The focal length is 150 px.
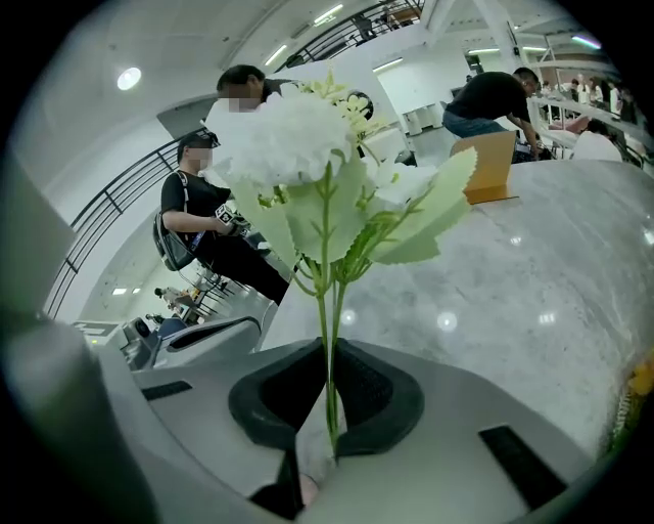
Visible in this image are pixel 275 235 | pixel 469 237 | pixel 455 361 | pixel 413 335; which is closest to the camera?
pixel 275 235

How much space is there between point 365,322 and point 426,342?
0.079 m

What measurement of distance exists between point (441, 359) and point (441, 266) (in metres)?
0.118

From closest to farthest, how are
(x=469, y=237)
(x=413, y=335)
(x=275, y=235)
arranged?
(x=275, y=235), (x=413, y=335), (x=469, y=237)

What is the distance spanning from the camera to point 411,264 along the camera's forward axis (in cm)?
21.0

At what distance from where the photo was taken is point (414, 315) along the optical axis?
0.536ft

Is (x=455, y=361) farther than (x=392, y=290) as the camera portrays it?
No

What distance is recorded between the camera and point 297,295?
0.307m

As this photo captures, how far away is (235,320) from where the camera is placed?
13.8 cm

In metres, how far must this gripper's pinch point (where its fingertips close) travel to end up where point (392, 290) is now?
0.134

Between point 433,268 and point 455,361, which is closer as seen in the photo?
point 455,361

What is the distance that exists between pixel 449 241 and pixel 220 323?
1.026ft

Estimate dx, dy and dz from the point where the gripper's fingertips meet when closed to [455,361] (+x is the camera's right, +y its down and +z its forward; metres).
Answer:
(0.127, 0.041, 0.002)

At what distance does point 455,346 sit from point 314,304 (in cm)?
21.3

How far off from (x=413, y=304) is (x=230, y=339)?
0.198 metres

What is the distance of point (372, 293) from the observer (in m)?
0.216

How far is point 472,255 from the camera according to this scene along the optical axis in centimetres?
16.2

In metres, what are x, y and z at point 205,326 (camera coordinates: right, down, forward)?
(-0.129, 0.065, 0.128)

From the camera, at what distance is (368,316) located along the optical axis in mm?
196

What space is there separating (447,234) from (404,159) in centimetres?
13.3

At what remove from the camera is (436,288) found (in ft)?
0.550

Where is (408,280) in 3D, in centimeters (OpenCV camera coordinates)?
(10.7, 2.3, 19.7)

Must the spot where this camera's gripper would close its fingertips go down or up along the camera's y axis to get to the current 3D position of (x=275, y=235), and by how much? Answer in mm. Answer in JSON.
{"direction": "up", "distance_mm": 68}

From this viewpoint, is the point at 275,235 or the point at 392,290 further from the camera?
the point at 392,290

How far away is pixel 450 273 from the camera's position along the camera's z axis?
0.168 metres

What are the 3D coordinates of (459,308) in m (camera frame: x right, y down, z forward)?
(0.142, 0.049, 0.138)
